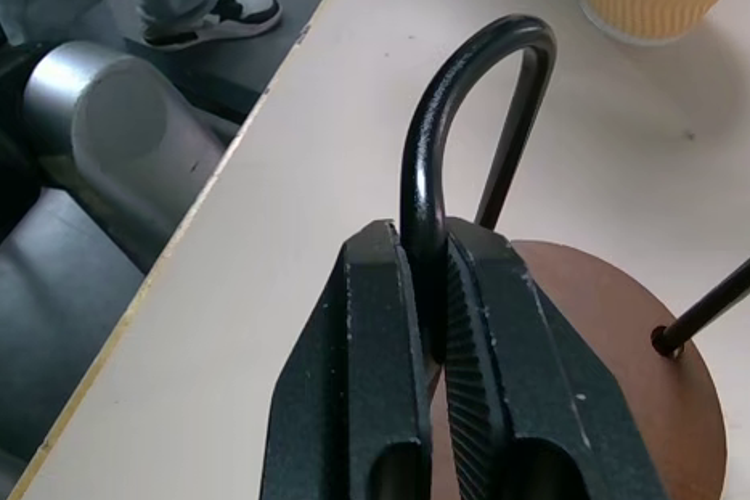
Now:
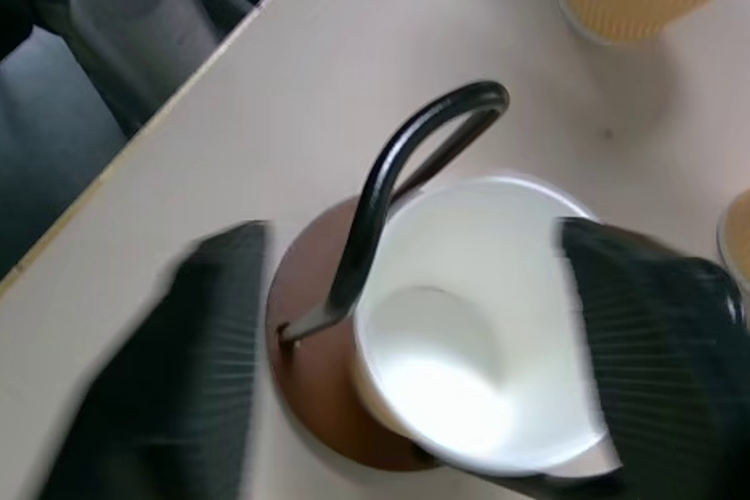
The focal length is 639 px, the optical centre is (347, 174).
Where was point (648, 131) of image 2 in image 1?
[730, 123]
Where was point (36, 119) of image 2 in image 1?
[68, 297]
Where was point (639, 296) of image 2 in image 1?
on the gripper
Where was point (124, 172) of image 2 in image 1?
[151, 302]
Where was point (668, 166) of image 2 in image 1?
out of view
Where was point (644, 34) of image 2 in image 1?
[692, 20]
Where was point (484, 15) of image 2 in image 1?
hidden
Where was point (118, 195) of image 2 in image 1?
[147, 330]
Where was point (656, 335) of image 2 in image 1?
on the gripper
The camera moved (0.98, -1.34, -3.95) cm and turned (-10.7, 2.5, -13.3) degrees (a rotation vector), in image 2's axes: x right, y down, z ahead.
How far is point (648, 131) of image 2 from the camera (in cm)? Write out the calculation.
Same point in image 1: (730, 123)
Lens distortion: small
Corrected for the turn = (730, 123) rotated by (10.7, -2.5, 13.3) degrees = (715, 91)
Shift in x = 715 - 648 = 67 px
Pixels from centre = 715 - 347 = 368 px
Depth = (focal length * move right - pixels from centre * move ahead) / shift = (639 * 0.98 - 368 * (-3.95)) / 67 = (626.22 - (-1453.6)) / 67 = 2079.82 / 67 = 31.0 cm
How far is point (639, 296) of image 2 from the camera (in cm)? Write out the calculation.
Same point in image 1: it moves with the camera, so can't triangulate
Estimated depth ~ 7.5 cm
